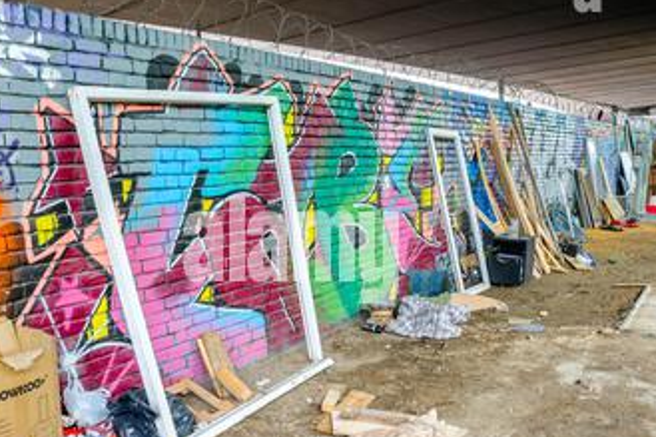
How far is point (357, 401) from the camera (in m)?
4.363
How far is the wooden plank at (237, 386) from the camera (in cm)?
447.7
